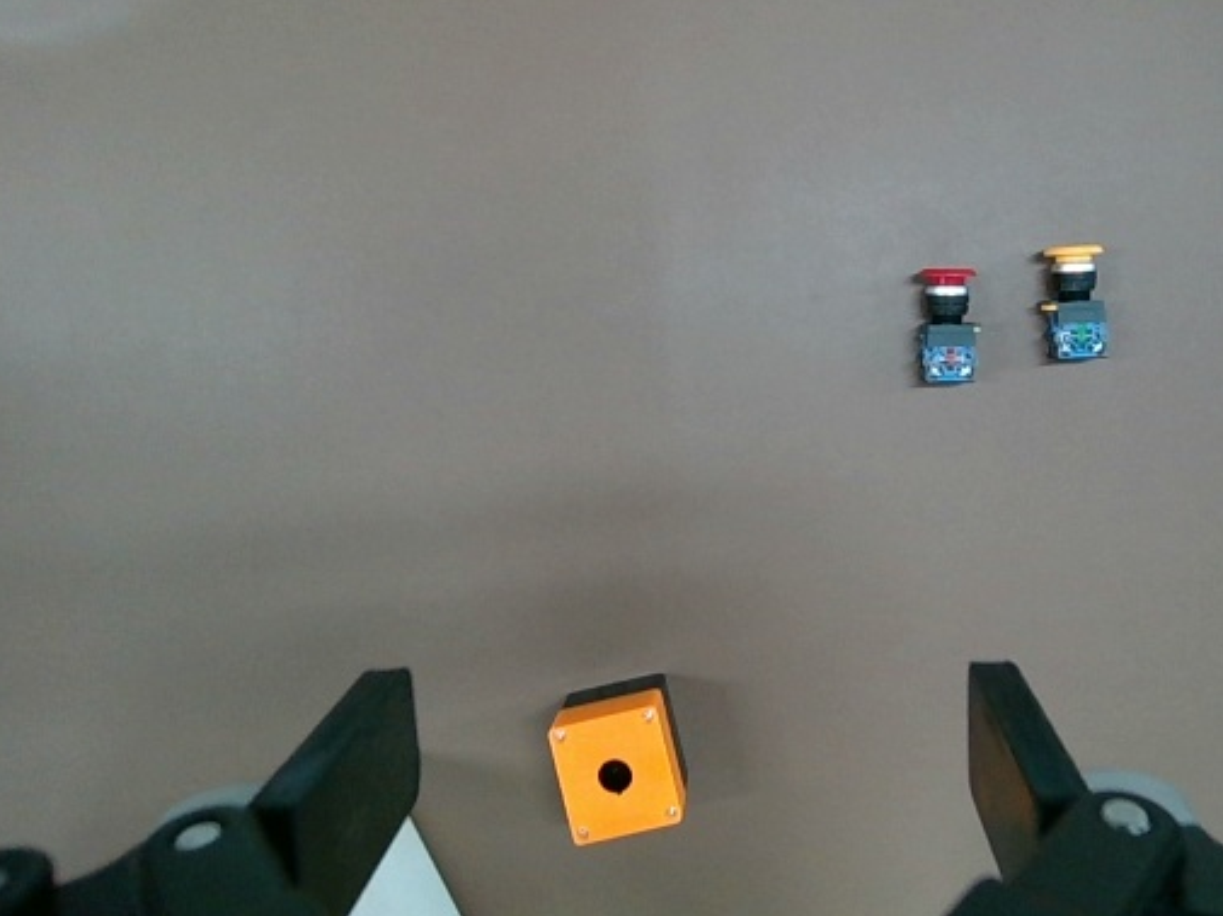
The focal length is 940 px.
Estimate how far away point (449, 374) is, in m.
0.654
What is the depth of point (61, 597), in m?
0.655
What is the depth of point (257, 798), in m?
0.112
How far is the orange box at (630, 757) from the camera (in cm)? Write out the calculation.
Physical span ≈ 7.9 cm
Opposite edges: (558, 774), (679, 746)
Span in pixels = √((679 − 558)² + (774 − 746)²) = 124 px
Depth = focal length × physical span / span in pixels = 940 × 7.9 / 124 = 59.9 cm
